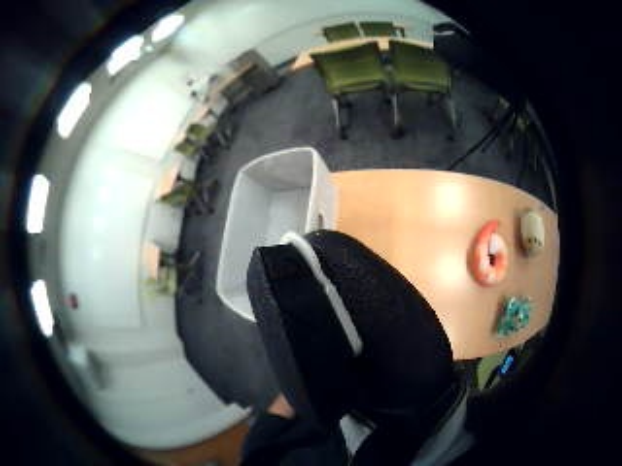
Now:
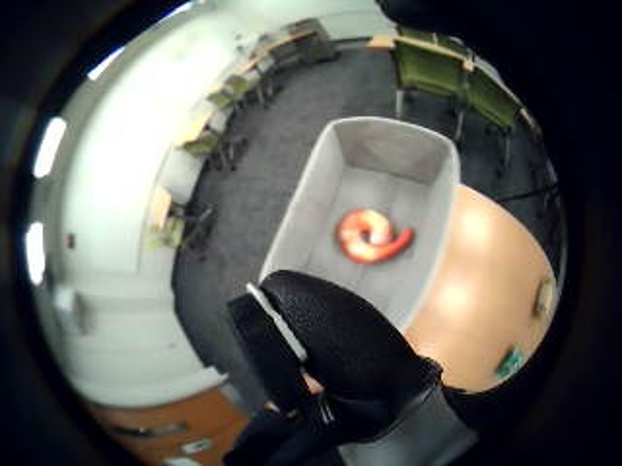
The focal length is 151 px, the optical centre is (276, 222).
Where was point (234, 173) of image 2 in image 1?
[213, 215]
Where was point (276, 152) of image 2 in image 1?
hidden
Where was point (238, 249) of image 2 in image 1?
hidden
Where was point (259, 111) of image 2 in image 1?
[222, 152]
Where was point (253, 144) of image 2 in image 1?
[224, 184]
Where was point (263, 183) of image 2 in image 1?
hidden
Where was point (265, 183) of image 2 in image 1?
hidden
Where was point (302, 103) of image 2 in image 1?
[257, 138]
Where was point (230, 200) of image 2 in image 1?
[213, 240]
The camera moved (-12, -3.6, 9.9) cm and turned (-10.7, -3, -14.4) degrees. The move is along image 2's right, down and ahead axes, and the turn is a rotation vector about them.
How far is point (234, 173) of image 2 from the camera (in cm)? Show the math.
In image 1: (213, 215)
Lens distortion: small
Without the rotation = (213, 215) rotated by (10.7, 3, 14.4) degrees = (227, 172)
Parallax in x = 227 - 234 = -7 px, too small to triangulate
Depth by eye: about 146.5 cm
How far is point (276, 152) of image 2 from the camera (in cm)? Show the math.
In image 1: hidden, so can't triangulate
Depth by eye: about 126.5 cm
